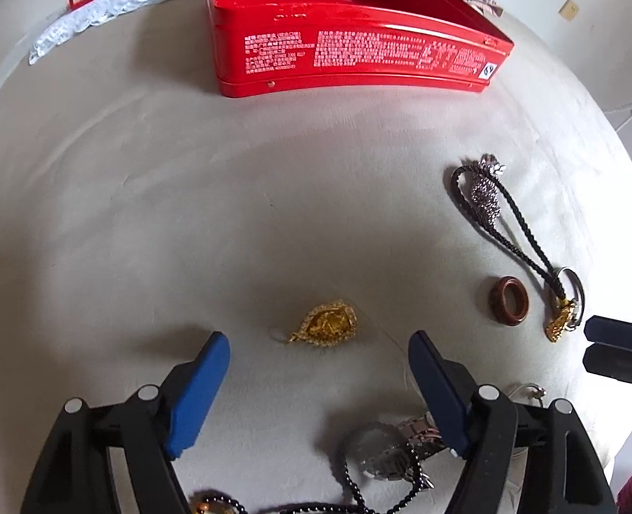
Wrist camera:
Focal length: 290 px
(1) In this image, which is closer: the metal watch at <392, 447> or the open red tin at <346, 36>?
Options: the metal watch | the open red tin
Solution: the metal watch
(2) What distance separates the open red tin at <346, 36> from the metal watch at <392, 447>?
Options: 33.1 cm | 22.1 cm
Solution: 22.1 cm
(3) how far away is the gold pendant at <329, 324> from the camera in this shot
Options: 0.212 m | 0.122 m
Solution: 0.122 m
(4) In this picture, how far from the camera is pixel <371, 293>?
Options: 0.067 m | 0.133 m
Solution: 0.133 m
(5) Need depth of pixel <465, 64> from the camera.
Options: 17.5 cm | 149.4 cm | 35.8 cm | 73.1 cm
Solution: 17.5 cm
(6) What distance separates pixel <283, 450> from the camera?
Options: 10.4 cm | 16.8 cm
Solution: 10.4 cm
